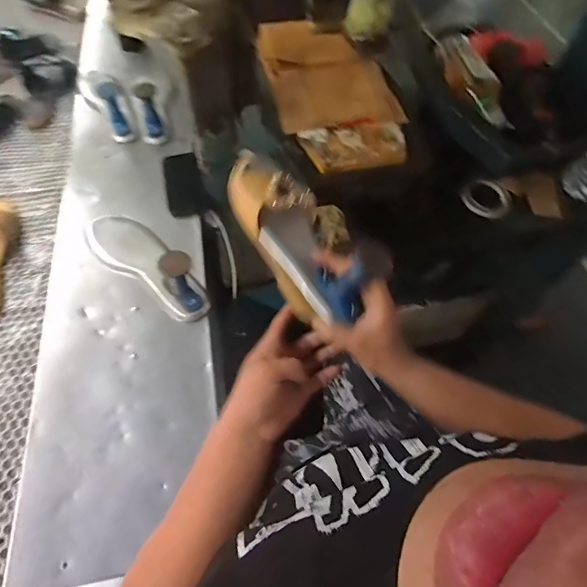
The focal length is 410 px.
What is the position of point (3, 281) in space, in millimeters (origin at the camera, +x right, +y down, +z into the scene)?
(-486, -20, 686)

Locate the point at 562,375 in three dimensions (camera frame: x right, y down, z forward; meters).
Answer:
(0.797, 0.242, 1.213)

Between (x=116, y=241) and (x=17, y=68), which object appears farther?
(x=17, y=68)

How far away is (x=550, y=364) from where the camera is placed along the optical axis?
121.7 cm

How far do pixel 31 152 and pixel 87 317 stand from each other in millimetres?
448

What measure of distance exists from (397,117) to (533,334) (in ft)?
2.752

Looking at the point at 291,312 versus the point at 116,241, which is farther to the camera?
the point at 116,241

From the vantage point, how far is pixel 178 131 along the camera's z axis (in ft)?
2.798

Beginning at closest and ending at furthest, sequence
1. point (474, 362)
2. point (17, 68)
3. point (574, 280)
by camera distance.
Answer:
1. point (17, 68)
2. point (574, 280)
3. point (474, 362)

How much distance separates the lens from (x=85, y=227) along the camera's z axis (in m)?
0.718

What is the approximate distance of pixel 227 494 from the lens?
0.402m

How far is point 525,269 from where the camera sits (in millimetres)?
1106

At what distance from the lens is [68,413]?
1.786 ft

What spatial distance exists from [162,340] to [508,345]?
1.071 metres

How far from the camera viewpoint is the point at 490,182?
2.739 ft

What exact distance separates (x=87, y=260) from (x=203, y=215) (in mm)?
214

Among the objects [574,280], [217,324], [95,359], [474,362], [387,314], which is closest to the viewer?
[387,314]

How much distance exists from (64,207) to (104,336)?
29.0 cm

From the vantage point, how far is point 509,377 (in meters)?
1.287

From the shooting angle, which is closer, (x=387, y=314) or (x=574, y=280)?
(x=387, y=314)

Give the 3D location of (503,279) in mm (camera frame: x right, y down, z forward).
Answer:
(590, -40, 1150)

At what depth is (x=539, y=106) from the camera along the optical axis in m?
0.768

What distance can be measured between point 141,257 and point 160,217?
4.44 inches
